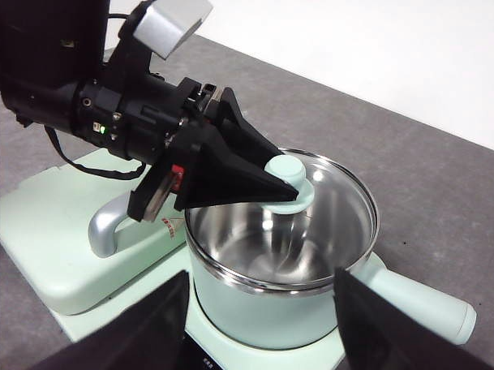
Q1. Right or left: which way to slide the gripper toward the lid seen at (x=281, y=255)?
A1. I'm going with right.

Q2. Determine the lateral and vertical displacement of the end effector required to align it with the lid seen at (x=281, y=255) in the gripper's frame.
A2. You'd move 0.7 inches right and 4.1 inches down.

